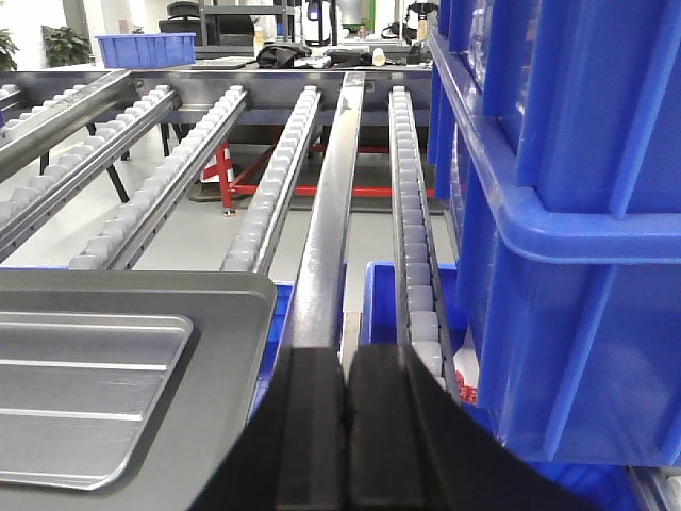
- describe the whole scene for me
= a dark gripper reaches in from the bottom, over a rack of sloping metal rails fitted with white rollers. a grey tray or case sits at the lower left, and big blue plastic bins fill the right side. behind the rack there's a pale floor, a red frame, and a table with various items on it.
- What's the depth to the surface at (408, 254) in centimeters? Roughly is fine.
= 54
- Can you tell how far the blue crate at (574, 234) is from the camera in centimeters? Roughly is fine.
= 21
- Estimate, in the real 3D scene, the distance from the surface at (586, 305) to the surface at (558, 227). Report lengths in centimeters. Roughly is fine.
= 5
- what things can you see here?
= rows of white rollers on metal rails, blue plastic bins, a grey tray or case, a dark gripper, a red frame, and some plants and a table with stuff on it in the back.
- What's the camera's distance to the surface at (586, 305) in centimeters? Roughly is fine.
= 24
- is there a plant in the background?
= yes, at the top left
